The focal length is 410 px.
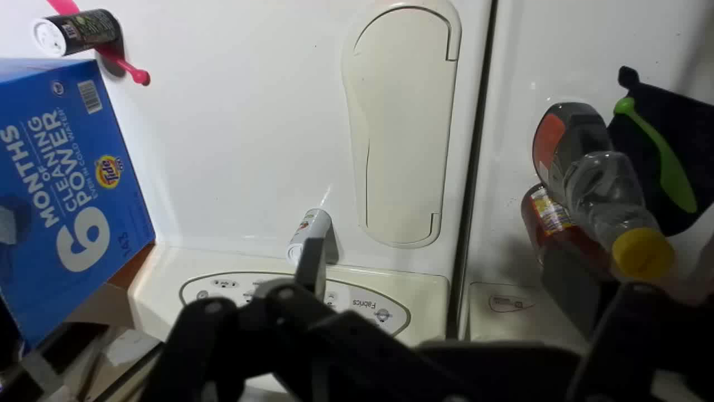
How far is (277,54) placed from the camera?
1.657ft

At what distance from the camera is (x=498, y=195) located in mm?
540

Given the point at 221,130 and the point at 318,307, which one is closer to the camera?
the point at 318,307

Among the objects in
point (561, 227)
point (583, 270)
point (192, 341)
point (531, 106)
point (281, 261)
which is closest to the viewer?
point (192, 341)

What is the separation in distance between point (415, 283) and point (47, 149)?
0.505m

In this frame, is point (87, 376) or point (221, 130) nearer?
point (221, 130)

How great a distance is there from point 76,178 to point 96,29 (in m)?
0.187

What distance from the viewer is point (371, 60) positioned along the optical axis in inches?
18.99

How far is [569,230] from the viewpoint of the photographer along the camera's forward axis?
0.419 m

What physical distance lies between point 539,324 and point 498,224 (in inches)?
5.89

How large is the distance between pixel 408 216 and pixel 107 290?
500mm

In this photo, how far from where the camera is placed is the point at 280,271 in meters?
0.641

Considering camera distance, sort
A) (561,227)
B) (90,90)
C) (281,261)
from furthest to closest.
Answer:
1. (281,261)
2. (90,90)
3. (561,227)

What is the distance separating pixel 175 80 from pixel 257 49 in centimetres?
13.0

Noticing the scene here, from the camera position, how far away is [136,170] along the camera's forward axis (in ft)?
2.086

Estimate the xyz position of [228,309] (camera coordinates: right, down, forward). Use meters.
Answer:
(-0.035, 0.028, 0.108)

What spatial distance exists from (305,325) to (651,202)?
1.769 feet

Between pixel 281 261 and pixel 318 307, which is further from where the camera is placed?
pixel 281 261

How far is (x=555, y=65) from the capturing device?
0.455 meters

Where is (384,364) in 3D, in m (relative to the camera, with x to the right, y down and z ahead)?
(0.005, 0.032, 0.082)

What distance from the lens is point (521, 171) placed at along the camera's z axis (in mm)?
519

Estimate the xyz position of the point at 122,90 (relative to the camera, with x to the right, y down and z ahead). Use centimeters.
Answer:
(-33.0, -15.7, 57.0)

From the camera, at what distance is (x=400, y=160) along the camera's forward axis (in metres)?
0.534
